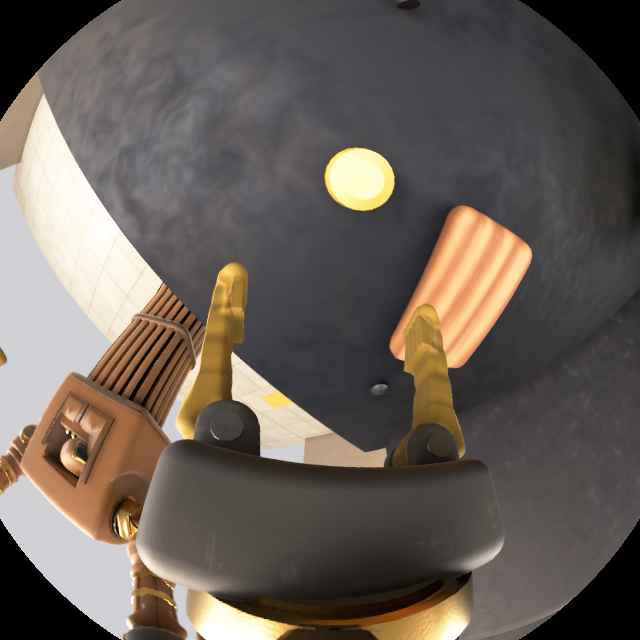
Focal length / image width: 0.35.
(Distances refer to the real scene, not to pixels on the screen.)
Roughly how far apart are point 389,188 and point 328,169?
2.44 inches

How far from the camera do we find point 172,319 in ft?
2.192

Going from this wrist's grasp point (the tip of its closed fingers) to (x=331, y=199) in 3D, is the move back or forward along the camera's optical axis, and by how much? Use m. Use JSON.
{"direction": "forward", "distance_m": 0.098}

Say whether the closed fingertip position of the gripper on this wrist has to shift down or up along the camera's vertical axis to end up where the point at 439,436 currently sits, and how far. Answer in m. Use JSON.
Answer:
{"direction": "down", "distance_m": 0.049}

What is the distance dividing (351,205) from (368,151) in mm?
55

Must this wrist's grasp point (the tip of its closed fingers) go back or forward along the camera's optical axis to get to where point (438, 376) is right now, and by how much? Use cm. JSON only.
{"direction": "back", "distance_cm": 4.6}

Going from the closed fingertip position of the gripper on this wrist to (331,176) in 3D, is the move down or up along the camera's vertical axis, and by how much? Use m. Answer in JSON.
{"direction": "up", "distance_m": 0.117}

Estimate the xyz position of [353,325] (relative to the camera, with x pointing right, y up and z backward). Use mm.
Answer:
(51, -8, -343)

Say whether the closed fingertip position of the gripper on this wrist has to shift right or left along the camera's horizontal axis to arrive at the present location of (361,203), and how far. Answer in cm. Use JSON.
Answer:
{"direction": "right", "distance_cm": 3.0}

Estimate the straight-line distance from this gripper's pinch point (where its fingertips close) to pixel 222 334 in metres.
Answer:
0.071

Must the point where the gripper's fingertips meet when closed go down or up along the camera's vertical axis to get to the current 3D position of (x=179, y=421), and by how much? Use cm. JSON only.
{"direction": "down", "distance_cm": 4.0}

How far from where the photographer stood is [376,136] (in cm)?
18.4

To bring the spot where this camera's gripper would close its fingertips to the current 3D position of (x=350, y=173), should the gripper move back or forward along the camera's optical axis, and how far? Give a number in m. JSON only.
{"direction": "forward", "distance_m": 0.031}

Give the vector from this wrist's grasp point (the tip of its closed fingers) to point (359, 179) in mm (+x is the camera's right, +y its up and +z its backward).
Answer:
(27, 110, -33)

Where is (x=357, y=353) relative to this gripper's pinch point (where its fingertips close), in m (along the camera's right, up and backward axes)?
(0.056, -0.068, -0.244)

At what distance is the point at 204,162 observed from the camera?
20.2 cm

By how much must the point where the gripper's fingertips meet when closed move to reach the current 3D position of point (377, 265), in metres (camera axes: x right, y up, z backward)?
(0.067, 0.059, -0.146)

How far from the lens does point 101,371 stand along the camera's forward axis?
41.4 centimetres

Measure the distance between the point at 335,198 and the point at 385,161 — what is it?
0.062 m

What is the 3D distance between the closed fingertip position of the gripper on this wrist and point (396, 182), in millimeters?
184
